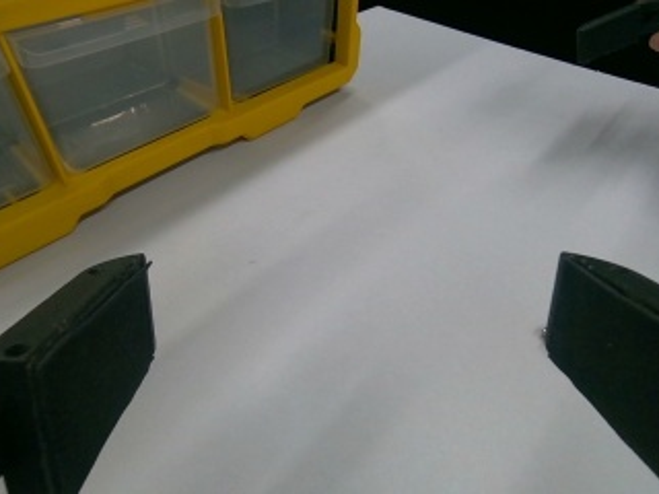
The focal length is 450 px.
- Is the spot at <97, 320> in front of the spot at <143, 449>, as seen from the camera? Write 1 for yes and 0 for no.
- 1
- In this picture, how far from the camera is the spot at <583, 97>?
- 41.3 cm, roughly.
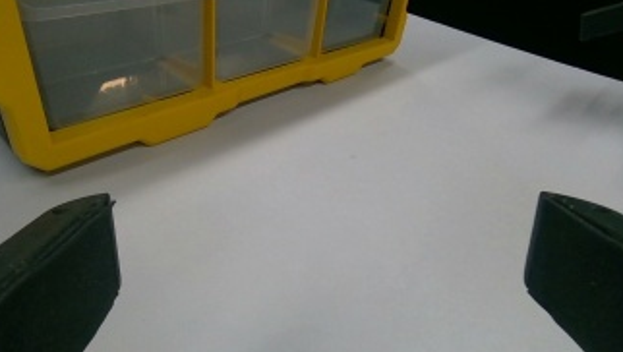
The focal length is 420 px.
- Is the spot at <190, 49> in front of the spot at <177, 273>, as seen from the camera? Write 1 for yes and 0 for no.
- 0
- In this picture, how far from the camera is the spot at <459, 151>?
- 33.8 cm, roughly.
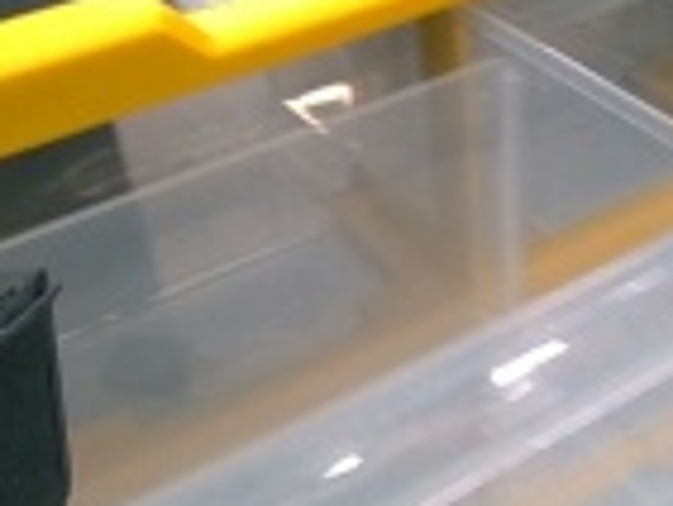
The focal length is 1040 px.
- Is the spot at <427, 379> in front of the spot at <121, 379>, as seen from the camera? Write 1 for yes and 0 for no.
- 1
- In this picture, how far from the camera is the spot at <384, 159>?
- 20.7 cm, roughly.
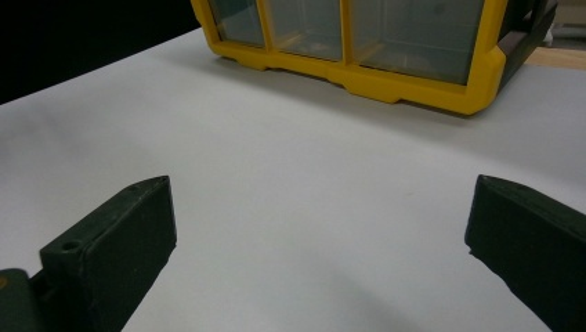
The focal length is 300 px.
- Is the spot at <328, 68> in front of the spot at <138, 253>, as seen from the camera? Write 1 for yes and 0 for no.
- 0
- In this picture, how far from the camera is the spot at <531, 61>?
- 29.8 cm, roughly.
